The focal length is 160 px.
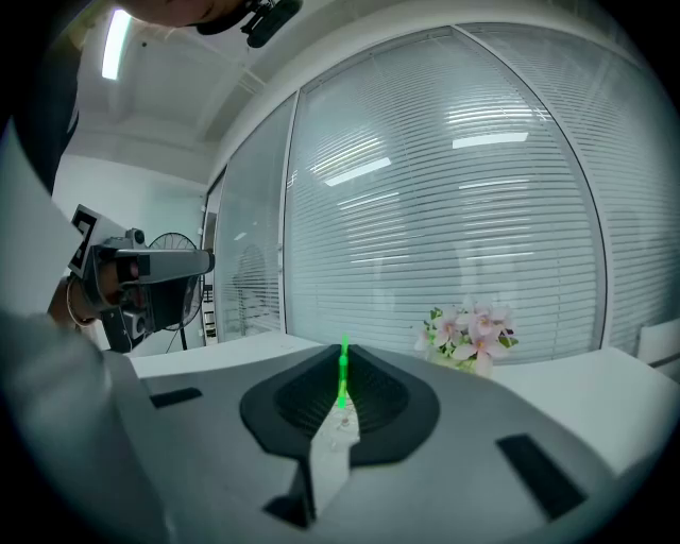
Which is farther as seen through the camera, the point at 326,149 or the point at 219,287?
the point at 219,287

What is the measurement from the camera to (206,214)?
1.779 m

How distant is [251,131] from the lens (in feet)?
3.423

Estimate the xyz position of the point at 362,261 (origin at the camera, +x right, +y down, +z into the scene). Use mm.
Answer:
(64, -24, 495)

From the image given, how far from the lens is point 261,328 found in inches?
29.87

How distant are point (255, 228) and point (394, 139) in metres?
0.796

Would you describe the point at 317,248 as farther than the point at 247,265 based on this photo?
No

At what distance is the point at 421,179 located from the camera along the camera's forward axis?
40.0 cm

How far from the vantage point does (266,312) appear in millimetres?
736

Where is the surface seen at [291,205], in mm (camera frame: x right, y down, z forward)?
(-228, -289, 678)

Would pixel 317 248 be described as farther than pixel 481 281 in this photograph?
Yes

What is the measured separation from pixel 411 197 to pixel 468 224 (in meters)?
0.171

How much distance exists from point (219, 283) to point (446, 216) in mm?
1533

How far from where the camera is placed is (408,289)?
16.57 inches

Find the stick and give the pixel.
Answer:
(343, 375)

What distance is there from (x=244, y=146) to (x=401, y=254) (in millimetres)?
1611

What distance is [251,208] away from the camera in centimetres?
87.3

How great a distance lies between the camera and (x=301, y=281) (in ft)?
2.066
